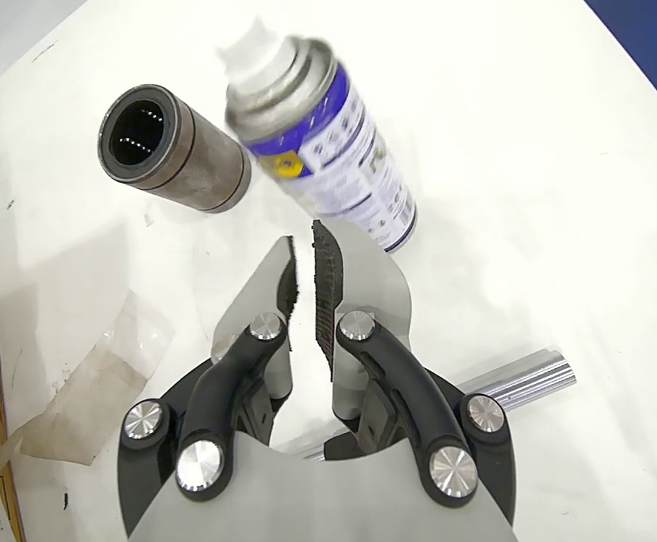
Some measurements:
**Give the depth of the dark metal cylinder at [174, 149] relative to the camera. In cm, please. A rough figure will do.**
16 cm

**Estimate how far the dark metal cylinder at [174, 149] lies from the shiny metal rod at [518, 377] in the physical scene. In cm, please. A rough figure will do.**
19 cm

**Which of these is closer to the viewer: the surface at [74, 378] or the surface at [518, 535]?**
the surface at [518, 535]

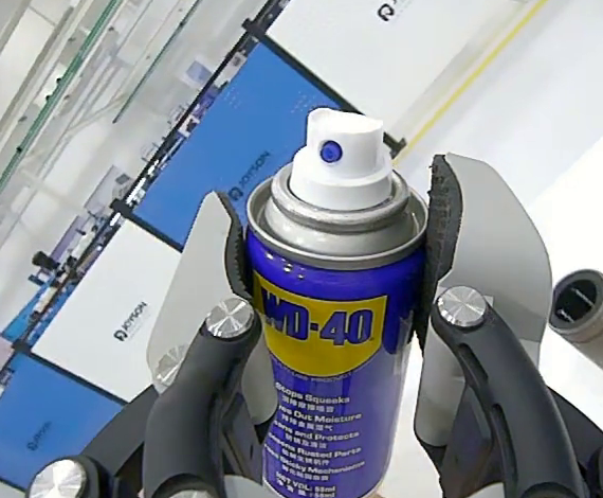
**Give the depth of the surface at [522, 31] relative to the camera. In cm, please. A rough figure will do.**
254 cm

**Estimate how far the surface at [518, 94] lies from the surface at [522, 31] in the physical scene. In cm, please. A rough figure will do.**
63 cm

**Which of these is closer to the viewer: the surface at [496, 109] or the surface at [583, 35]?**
the surface at [583, 35]

